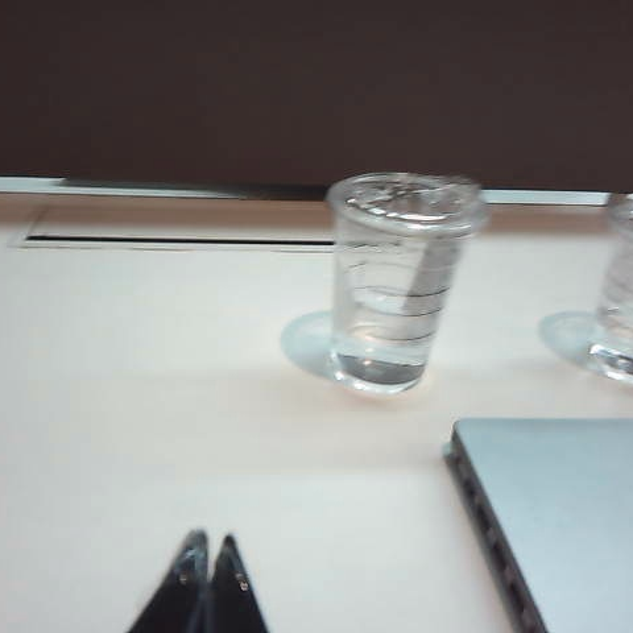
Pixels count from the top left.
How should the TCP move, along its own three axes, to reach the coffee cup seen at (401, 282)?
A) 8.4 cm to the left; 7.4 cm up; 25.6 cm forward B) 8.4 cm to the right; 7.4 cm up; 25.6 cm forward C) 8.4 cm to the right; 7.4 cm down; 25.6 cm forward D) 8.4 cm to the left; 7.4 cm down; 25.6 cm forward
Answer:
C) 8.4 cm to the right; 7.4 cm down; 25.6 cm forward
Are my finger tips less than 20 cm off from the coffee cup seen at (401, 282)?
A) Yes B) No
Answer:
B) No
